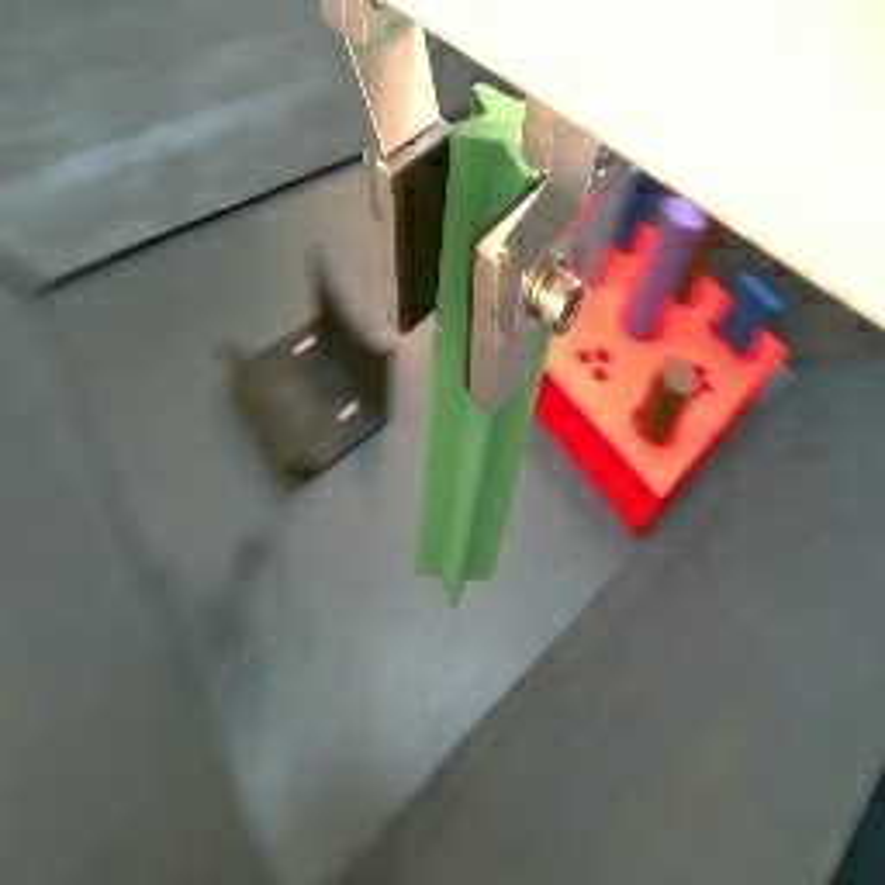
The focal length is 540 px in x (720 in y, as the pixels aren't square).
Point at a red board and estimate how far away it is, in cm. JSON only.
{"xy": [596, 385], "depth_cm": 49.1}
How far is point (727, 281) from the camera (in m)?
0.63
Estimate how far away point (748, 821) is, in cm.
25.0
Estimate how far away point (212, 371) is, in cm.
51.2
